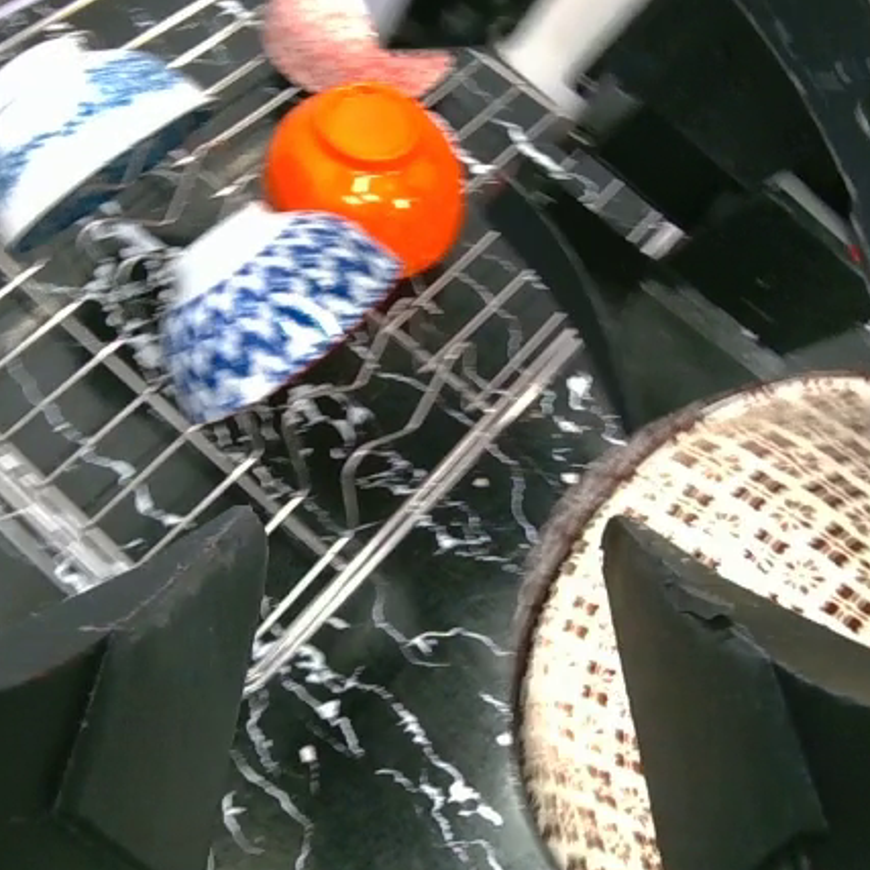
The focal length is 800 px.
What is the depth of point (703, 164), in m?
0.193
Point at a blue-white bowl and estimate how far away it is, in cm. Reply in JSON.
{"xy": [84, 119], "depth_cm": 31.5}
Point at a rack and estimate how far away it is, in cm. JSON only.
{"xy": [11, 363], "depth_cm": 40.2}
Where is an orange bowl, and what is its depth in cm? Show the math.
Location: (359, 153)
Edge pixels: (282, 121), (461, 214)
Size in pixels = √((461 − 282)² + (214 − 121)²) = 202 px
True size ≈ 10.1 cm
Depth = focal length × true size ÷ size in pixels = 800 × 10.1 ÷ 202 = 40.0 cm
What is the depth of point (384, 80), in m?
0.455
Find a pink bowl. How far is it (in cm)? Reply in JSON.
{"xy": [318, 37], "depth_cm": 44.1}
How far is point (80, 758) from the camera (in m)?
0.074
